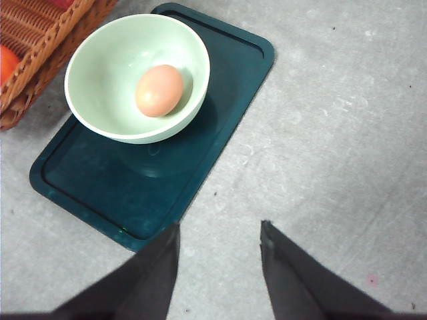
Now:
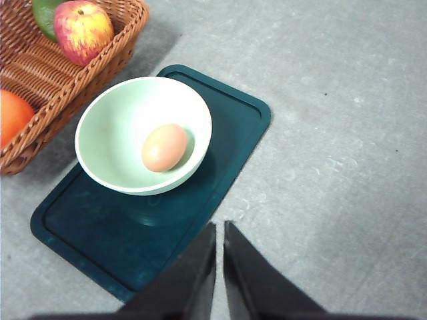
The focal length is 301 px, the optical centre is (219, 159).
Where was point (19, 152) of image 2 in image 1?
[7, 103]
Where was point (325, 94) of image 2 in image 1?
[334, 28]
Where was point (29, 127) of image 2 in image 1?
[14, 76]
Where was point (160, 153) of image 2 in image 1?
[156, 99]
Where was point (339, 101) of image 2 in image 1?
[349, 34]
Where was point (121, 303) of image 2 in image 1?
[128, 251]
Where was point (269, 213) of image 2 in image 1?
[274, 157]
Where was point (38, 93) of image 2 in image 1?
[23, 42]
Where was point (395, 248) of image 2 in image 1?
[406, 187]
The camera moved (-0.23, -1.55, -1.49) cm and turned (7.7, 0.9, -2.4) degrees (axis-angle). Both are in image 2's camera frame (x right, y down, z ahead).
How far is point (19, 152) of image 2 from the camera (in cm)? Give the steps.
Same point in image 1: (7, 103)
Lens distortion: small
Corrected for the turn = (7, 103) rotated by (-7.7, -0.9, 2.4) degrees = (5, 135)
Shift in y = 135 - 152 = -17 px
Pixels from centre = 135 - 159 = -24 px
Depth = (focal length * move down - pixels from centre * move ahead) / shift = (301 * (-1.55) - (-24) * (-1.49)) / (-17) = (-466.55 - 35.76) / (-17) = -502.31 / (-17) = 29.5 cm
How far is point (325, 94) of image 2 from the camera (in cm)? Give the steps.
Same point in image 1: (334, 28)
Lens distortion: small
Corrected for the turn = (334, 28) rotated by (-7.7, -0.9, 2.4) degrees = (328, 79)
Shift in y = 79 - 94 = -15 px
Pixels from centre = 79 - 159 = -80 px
Depth = (focal length * move down - pixels from centre * move ahead) / shift = (301 * (-1.55) - (-80) * (-1.49)) / (-15) = (-466.55 - 119.2) / (-15) = -585.75 / (-15) = 39.0 cm
